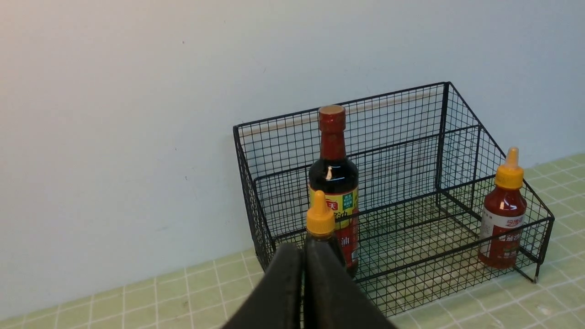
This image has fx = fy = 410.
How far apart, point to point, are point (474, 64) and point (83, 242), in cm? approx 68.0 centimetres
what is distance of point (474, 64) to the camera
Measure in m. 0.690 metres or so.
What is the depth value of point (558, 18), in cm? It's roughly 70.1 centimetres from the lens.
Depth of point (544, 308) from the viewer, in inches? Depth: 22.3 inches.
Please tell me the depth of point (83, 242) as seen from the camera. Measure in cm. The camera is 61.8 centimetres from point (83, 242).
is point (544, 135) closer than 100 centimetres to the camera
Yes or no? Yes.
